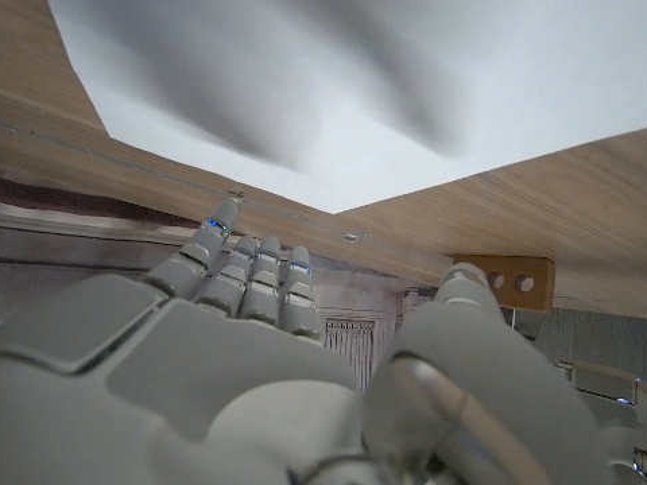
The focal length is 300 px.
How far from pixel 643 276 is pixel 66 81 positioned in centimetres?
53.1

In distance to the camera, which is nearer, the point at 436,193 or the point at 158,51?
the point at 158,51

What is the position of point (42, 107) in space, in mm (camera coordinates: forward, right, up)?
(203, -202, 90)

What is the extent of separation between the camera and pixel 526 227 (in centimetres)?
25.9

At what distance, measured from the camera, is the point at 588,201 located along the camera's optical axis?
194mm

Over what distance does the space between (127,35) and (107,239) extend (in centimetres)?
48.7

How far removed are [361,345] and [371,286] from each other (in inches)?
5.44

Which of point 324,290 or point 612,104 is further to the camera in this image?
point 324,290

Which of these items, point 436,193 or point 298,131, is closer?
point 298,131

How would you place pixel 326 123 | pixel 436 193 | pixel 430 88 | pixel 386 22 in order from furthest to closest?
pixel 436 193, pixel 326 123, pixel 430 88, pixel 386 22

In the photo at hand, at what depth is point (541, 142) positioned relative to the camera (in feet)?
0.479

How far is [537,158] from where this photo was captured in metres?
0.159

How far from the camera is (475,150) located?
162 mm

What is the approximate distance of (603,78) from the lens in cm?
10.8

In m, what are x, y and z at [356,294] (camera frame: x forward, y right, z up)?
(0.747, 0.080, -0.120)

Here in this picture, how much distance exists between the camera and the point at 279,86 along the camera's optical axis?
139 millimetres

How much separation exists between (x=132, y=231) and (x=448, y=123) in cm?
54.4

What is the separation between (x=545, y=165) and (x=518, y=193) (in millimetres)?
38

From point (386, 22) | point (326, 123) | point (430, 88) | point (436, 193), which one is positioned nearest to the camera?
point (386, 22)

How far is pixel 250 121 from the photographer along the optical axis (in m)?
0.173

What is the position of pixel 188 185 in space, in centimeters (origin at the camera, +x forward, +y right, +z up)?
(32.5, -15.2, 5.9)

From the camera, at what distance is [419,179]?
207 millimetres

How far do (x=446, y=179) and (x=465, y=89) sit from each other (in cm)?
8.3
